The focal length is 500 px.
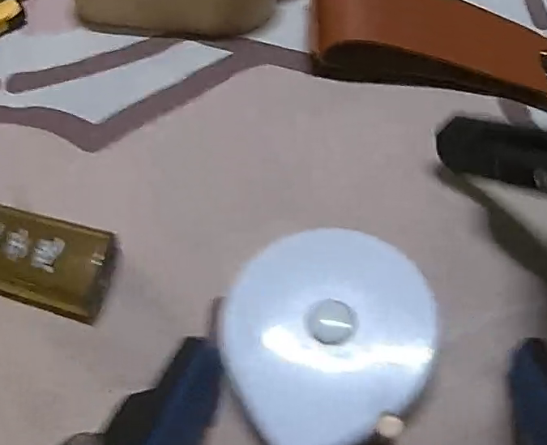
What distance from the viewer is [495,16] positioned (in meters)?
0.179

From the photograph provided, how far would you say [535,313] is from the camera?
12.6 cm

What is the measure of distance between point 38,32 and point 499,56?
18.9cm

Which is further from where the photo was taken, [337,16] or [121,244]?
[337,16]

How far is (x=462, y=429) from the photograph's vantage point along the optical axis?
11.0cm

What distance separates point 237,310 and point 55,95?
4.34 inches

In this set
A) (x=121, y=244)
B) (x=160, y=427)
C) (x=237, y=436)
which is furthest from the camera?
(x=121, y=244)

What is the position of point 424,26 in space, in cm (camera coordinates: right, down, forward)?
(5.3, -7.2, 16.5)

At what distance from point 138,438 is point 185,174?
88 mm

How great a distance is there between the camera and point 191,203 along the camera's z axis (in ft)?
0.472

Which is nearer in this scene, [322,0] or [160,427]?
[160,427]

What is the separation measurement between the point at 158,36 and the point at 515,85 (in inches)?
5.45

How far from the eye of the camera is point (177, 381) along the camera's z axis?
9.3cm

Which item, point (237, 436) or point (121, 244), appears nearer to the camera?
point (237, 436)

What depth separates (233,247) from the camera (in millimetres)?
137

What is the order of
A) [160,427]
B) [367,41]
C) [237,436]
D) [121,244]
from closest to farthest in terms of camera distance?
[160,427]
[237,436]
[121,244]
[367,41]

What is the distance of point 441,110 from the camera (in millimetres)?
165

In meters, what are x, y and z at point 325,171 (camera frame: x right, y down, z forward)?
(0.016, -0.015, 0.150)

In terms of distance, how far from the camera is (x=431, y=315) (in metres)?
0.112

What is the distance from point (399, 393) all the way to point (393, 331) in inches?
0.58

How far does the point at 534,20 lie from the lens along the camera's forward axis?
0.654ft

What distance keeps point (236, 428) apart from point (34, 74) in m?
0.148

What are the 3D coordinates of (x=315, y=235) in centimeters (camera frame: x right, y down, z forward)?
(1.1, 0.3, 12.6)
